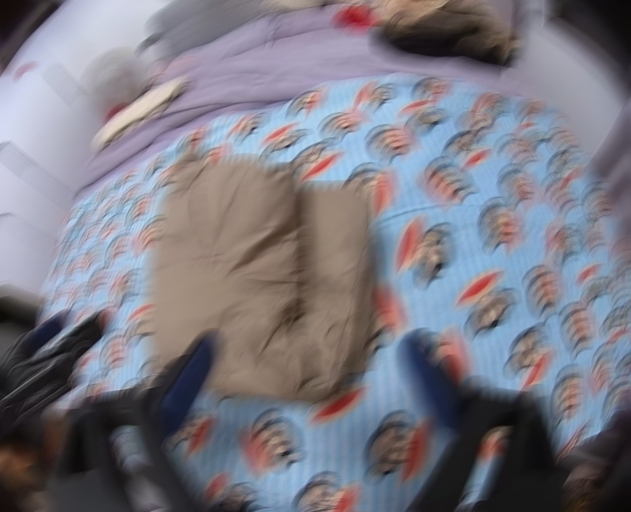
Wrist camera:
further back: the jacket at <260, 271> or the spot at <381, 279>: the spot at <381, 279>
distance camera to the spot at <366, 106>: 407 millimeters
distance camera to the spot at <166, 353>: 222 millimeters
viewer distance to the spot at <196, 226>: 260 millimeters
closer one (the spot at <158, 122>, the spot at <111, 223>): the spot at <111, 223>
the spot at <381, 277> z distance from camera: 304 millimeters
